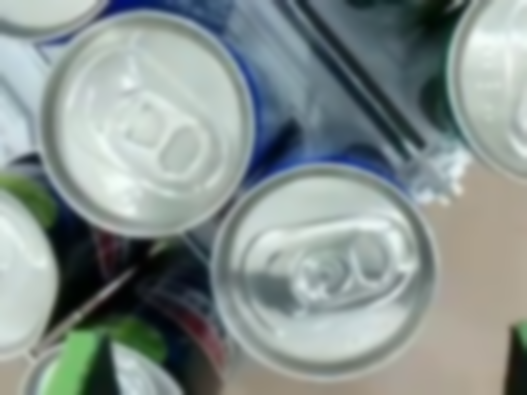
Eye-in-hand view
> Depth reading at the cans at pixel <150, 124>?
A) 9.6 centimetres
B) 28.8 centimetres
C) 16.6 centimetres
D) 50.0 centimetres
C
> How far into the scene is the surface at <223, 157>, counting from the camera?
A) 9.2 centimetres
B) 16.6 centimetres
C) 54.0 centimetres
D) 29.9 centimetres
B
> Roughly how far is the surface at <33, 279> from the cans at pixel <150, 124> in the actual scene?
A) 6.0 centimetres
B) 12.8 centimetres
A
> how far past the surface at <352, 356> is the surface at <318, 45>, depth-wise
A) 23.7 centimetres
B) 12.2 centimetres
B
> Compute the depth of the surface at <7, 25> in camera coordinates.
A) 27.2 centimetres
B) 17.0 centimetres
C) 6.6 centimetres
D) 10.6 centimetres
B
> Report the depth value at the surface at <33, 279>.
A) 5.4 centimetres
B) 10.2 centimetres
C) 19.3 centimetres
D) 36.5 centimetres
C
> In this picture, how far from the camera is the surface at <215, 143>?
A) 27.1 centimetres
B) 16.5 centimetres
B
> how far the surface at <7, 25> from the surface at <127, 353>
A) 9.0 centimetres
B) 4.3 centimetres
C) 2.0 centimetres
A
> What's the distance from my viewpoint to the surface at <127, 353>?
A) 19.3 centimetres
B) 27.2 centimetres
A
